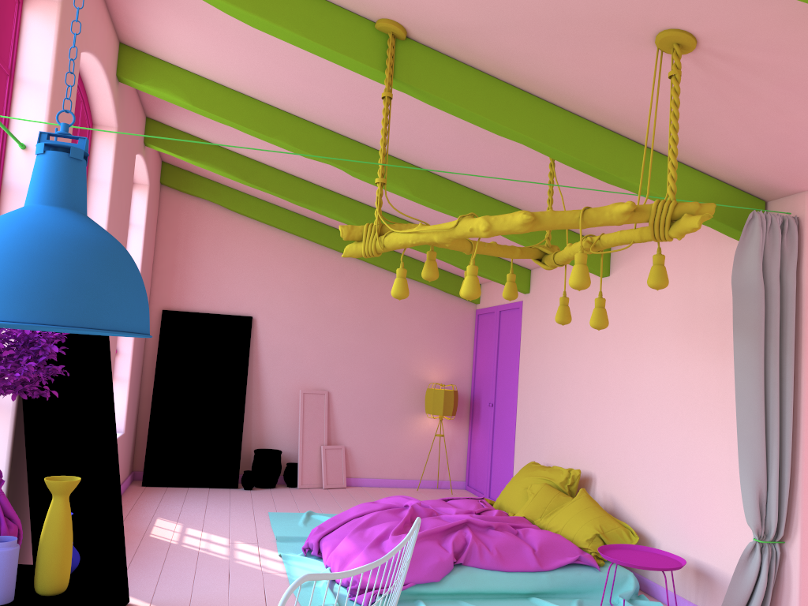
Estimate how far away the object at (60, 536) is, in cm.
240.5
